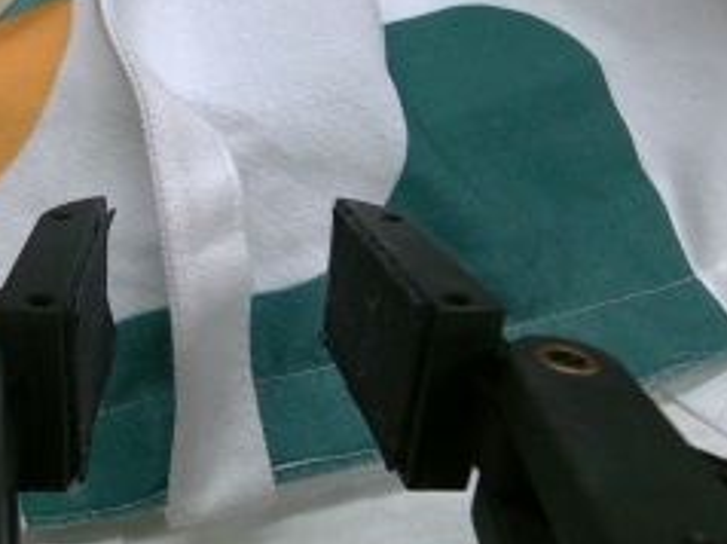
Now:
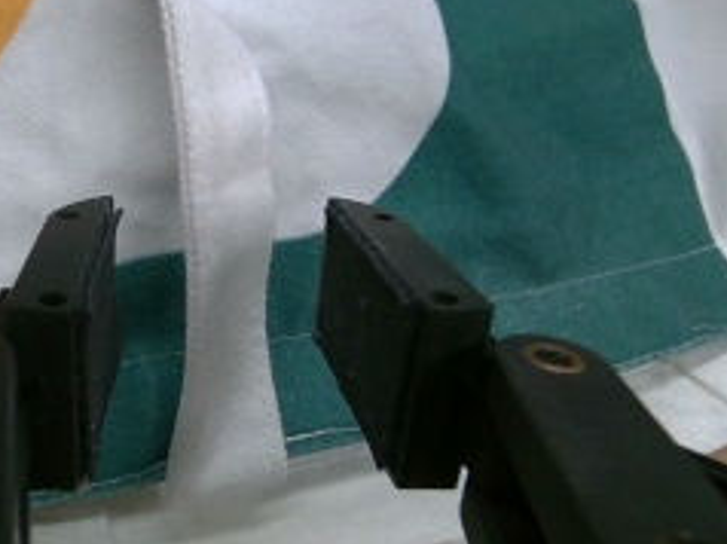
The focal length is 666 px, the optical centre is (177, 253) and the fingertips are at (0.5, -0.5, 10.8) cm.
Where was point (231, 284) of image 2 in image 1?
[213, 332]
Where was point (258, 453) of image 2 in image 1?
[248, 479]
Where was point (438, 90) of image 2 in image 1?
[399, 154]
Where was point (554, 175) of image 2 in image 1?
[524, 221]
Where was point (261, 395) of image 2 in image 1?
[249, 428]
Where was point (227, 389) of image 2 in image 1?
[218, 422]
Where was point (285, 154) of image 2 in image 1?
[266, 218]
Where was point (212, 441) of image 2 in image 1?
[207, 468]
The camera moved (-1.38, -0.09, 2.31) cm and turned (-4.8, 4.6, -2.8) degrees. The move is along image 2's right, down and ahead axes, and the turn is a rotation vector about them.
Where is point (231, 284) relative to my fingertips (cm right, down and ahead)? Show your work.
Same point in image 1: (213, 332)
Lens distortion: small
Corrected for the turn = (213, 332) rotated by (4.8, -4.6, 2.8) degrees = (157, 276)
Shift in x = 157 − 231 = -74 px
Pixels from centre = 157 − 177 = -20 px
Depth = (focal length × move right − pixels from centre × move ahead) ÷ shift = (666 × (-1.38) − (-20) × 2.31) ÷ (-74) = (-919.08 − (-46.2)) ÷ (-74) = -872.88 ÷ (-74) = 11.8 cm
Right of the camera = (x − centre x) × depth ÷ focal length = (231 − 177) × 11.8 ÷ 666 = 1.0 cm
Down from the camera = (y − centre y) × depth ÷ focal length = (284 − 253) × 11.8 ÷ 666 = 0.5 cm
Offset = (right, down, depth) − fingertips = (1.0, 0.5, 11.8) − (0.5, -0.5, 10.8) = (0.5, 1.0, 1.0) cm
Is that point where the fingertips would close? maybe
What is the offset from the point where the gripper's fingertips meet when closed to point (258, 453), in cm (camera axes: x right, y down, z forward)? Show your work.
Same point in image 1: (248, 479)
Lens distortion: small
Corrected for the turn = (248, 479) rotated by (4.8, -4.6, 2.8) degrees = (184, 419)
Shift in x = 184 − 258 = -74 px
Pixels from centre = 184 − 177 = 7 px
Depth = (focal length × move right − pixels from centre × move ahead) ÷ shift = (666 × (-1.38) − 7 × 2.31) ÷ (-74) = (-919.08 − 16.17) ÷ (-74) = -935.25 ÷ (-74) = 12.6 cm
Right of the camera = (x − centre x) × depth ÷ focal length = (258 − 177) × 12.6 ÷ 666 = 1.5 cm
Down from the camera = (y − centre y) × depth ÷ focal length = (453 − 253) × 12.6 ÷ 666 = 3.8 cm
Offset = (right, down, depth) − fingertips = (1.5, 3.8, 12.6) − (0.5, -0.5, 10.8) = (1.0, 4.3, 1.8) cm
Is that point where the fingertips would close? no
